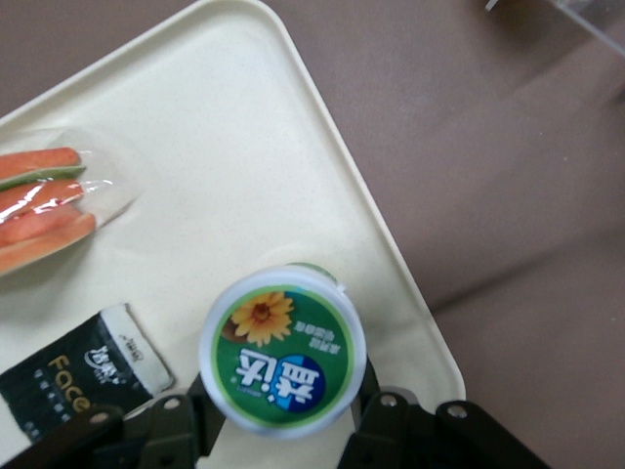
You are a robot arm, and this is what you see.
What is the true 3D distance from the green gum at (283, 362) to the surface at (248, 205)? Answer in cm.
11.2 cm.
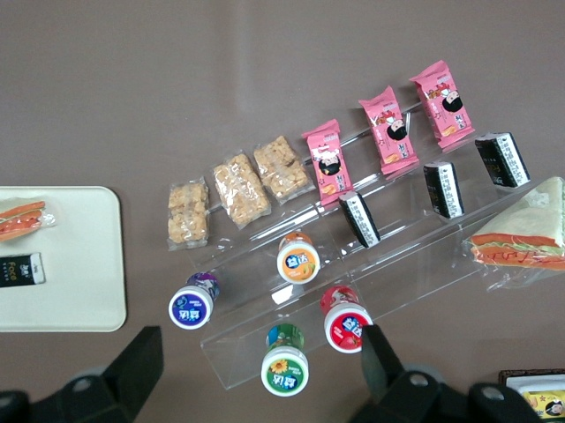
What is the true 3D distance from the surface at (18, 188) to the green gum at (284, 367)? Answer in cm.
55.3 cm.
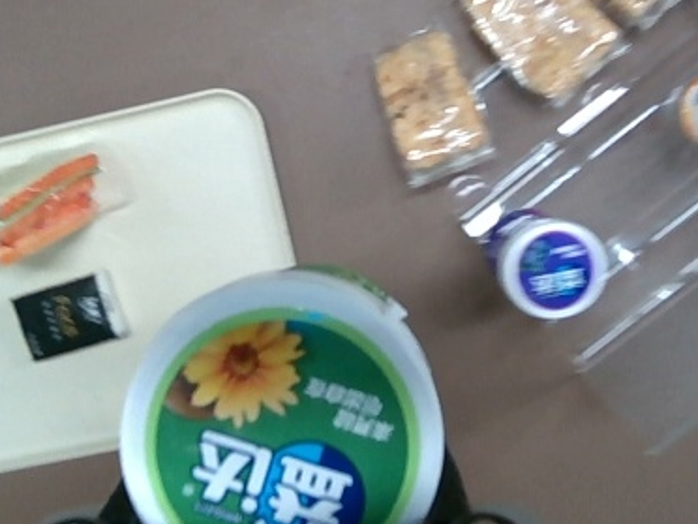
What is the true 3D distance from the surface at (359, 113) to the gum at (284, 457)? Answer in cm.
46.3 cm.
